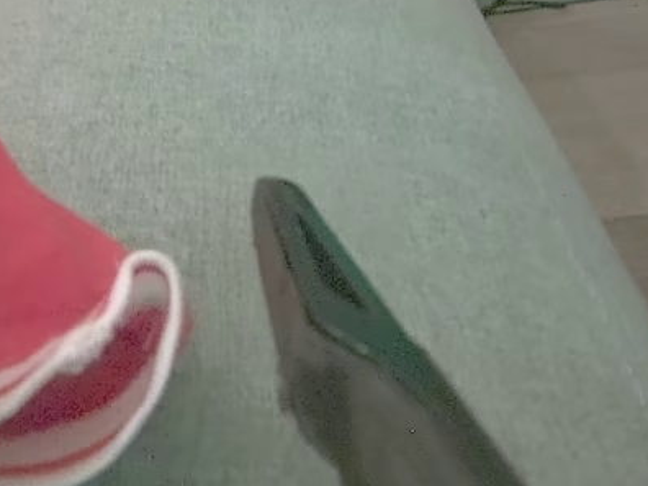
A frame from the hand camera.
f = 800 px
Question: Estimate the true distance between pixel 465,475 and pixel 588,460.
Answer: Roughly 3.1 inches in a straight line.

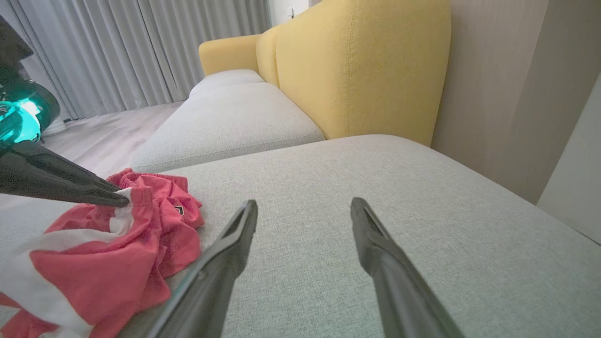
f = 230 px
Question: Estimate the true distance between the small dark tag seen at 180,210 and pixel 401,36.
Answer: Roughly 23.3 inches in a straight line.

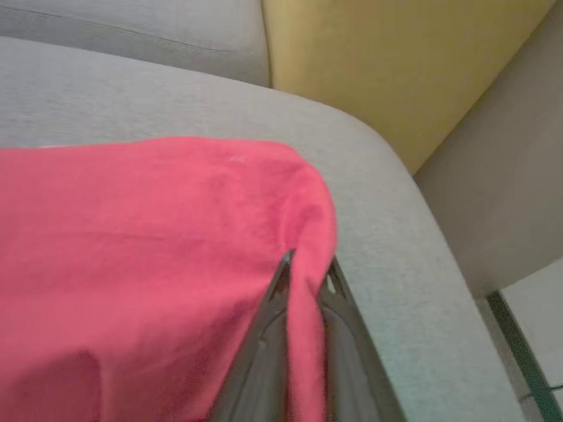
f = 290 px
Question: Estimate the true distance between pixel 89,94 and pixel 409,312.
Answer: Roughly 11.2 inches in a straight line.

